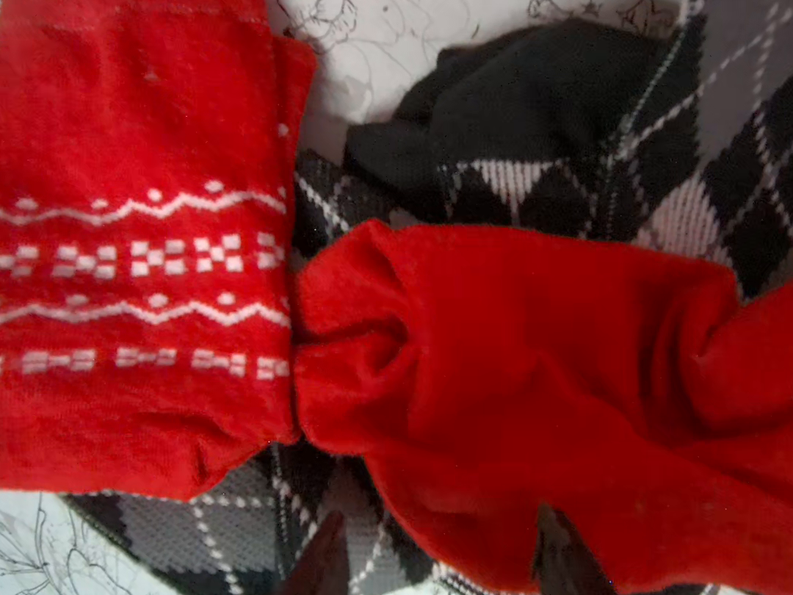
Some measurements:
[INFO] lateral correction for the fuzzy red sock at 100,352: left
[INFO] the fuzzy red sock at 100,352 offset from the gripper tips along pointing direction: 0.029m
